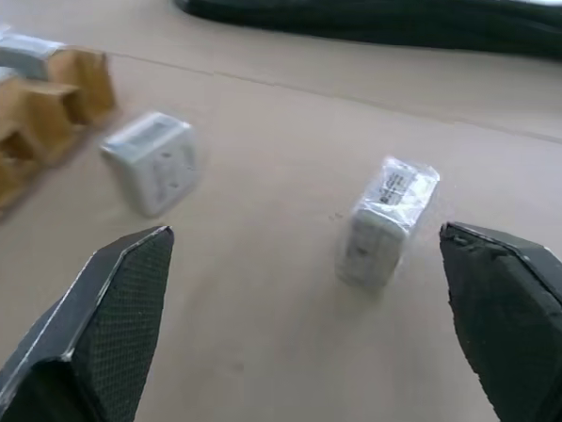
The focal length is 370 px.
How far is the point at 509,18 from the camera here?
1.004 feet

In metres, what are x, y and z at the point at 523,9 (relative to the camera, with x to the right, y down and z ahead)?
(0.194, -0.161, 0.302)

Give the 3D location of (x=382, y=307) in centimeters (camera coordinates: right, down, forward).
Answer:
(4.1, 3.9, 15.3)

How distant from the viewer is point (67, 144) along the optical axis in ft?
0.760

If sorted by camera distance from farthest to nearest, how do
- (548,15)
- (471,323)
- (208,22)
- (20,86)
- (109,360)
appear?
(208,22), (548,15), (20,86), (471,323), (109,360)

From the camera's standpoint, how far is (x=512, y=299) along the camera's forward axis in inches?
2.74

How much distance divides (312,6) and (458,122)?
18.0cm

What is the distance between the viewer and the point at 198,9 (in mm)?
390

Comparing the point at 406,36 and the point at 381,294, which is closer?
the point at 381,294

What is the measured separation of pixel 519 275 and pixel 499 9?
0.323 m

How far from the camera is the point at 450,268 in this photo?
9.6 cm

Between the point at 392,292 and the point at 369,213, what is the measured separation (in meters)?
0.038

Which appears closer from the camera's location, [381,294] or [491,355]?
[491,355]

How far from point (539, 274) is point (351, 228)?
0.085 m

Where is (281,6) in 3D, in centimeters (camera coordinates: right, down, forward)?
(0.1, -19.4, 35.1)

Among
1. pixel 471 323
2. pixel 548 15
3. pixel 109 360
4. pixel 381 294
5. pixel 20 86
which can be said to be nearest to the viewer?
pixel 109 360

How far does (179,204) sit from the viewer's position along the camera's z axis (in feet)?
0.665

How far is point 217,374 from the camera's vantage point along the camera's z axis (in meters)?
0.119

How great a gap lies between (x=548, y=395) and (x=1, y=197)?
0.760 feet

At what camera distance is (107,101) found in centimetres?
25.7

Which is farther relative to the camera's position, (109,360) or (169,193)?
(169,193)

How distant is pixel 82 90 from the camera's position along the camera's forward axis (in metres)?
0.235

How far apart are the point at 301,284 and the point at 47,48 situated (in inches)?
8.68
